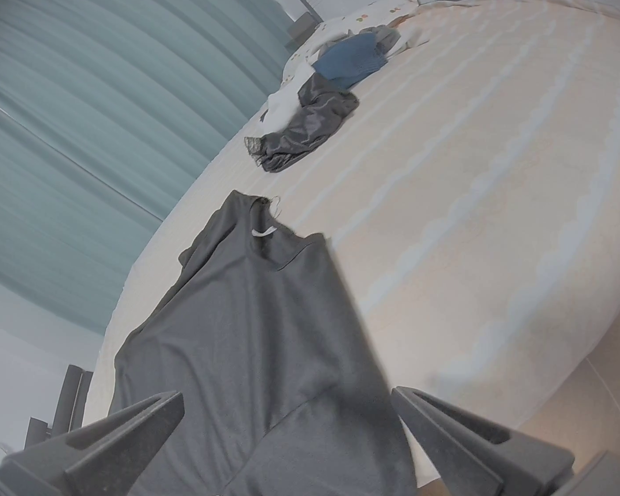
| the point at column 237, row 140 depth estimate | 1.047 m. |
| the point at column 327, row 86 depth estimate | 0.362 m. |
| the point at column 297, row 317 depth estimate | 0.190 m. |
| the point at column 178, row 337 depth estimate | 0.307 m. |
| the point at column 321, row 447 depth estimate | 0.110 m. |
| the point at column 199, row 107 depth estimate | 1.308 m. |
